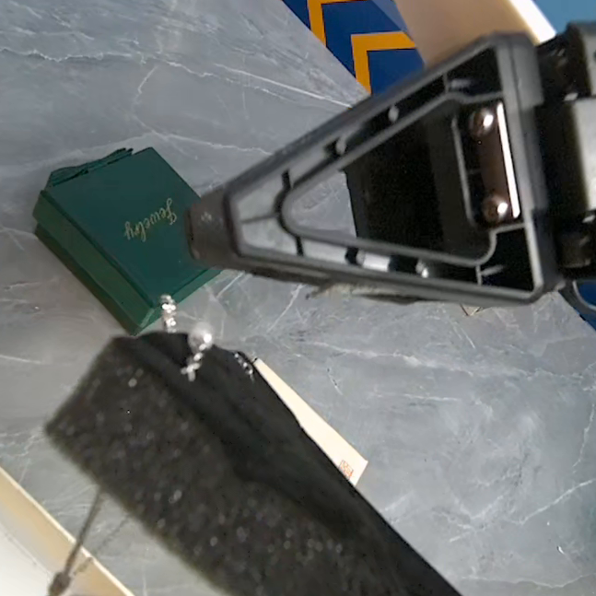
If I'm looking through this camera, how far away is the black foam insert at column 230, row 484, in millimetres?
roughly 76 millimetres

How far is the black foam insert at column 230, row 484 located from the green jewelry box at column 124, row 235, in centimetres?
roughly 29 centimetres

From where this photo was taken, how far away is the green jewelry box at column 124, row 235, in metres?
roughly 0.34 metres

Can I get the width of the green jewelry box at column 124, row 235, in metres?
roughly 0.10 metres

